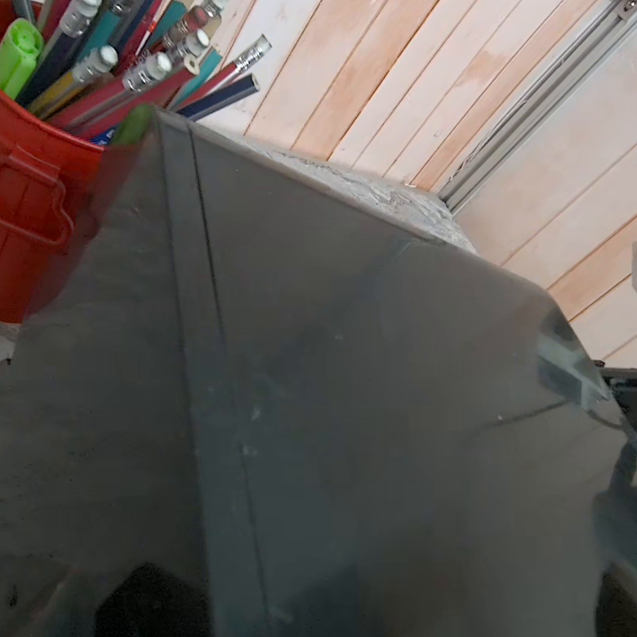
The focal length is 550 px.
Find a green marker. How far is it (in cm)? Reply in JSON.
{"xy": [11, 69], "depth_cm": 20.0}
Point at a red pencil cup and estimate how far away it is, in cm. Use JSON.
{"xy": [16, 188], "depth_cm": 22.7}
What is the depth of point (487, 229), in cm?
86.1
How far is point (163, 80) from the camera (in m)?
0.192
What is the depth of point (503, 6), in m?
0.642
